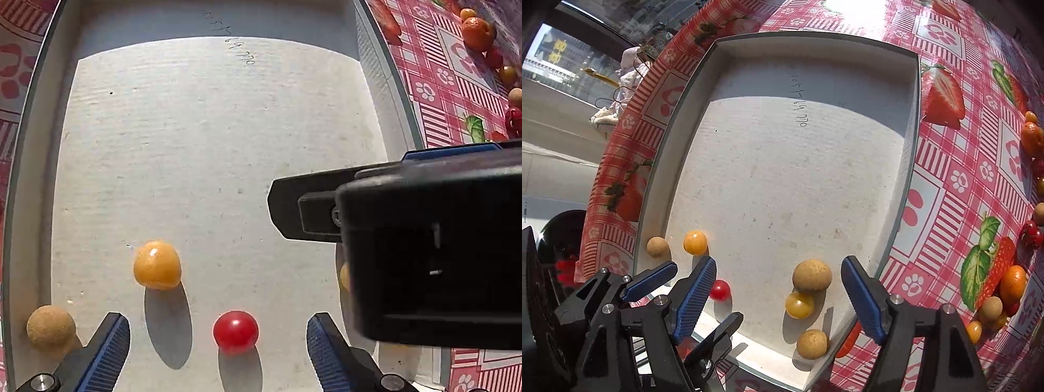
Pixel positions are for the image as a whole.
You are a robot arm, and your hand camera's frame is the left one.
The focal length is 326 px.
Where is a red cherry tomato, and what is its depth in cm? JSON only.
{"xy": [236, 332], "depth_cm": 13.7}
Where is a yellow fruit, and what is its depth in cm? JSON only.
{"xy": [157, 264], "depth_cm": 13.8}
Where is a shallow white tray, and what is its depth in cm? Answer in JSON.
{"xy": [30, 168], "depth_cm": 14.6}
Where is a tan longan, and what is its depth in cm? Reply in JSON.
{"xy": [50, 328], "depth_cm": 13.1}
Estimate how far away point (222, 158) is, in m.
0.170
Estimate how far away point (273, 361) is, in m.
0.151
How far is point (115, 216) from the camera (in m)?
0.161
